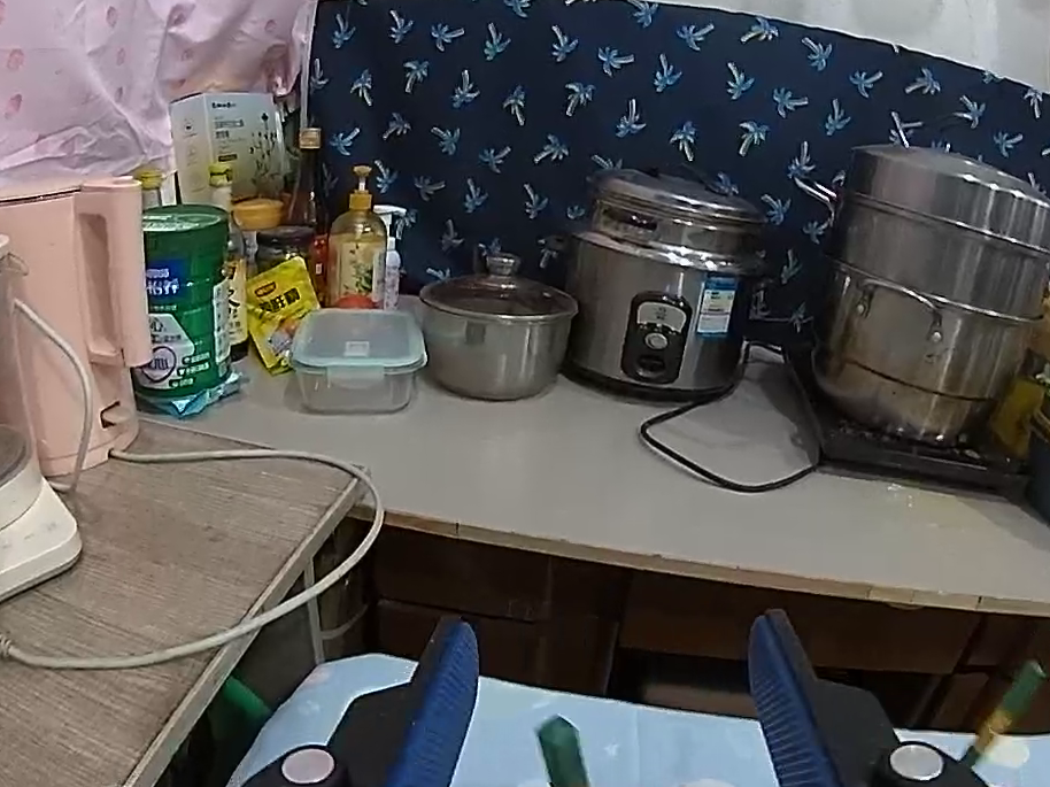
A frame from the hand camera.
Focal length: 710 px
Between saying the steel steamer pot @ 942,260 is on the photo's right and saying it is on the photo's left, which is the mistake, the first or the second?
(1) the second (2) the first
1
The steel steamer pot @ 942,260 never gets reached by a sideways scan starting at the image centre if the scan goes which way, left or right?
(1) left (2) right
1
